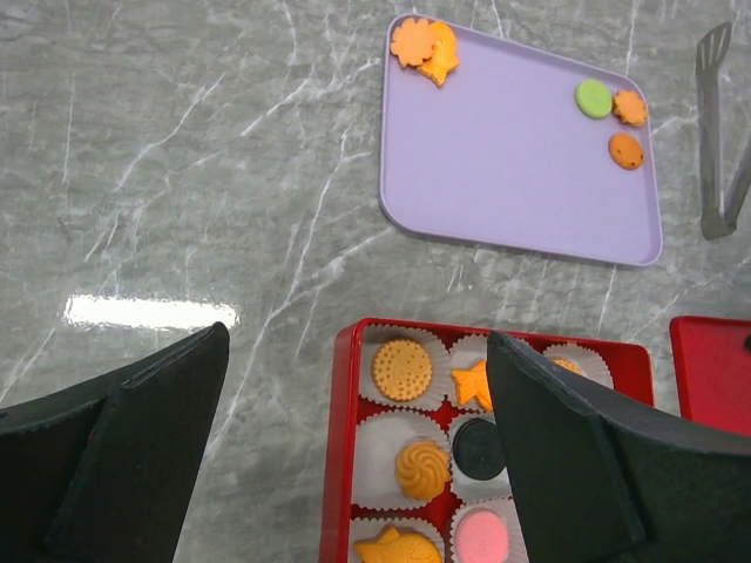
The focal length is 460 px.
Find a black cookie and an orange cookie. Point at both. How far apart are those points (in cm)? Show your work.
Black cookie: pixel (478, 454), depth ≈ 35.8 cm
Orange cookie: pixel (627, 151), depth ≈ 48.6 cm
Gap across the image ≈ 33.4 cm
Depth gap = 48.6 - 35.8 = 12.8 cm
Distance = sqrt(gap across the image^2 + depth gap^2) = sqrt(33.4^2 + 12.8^2) = 35.8 cm
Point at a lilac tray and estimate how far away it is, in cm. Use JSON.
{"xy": [494, 158], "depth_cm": 44.0}
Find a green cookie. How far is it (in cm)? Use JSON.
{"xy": [593, 96], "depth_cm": 48.7}
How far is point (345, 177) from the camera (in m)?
0.391
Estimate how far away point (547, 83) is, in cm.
48.1
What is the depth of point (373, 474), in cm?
34.0
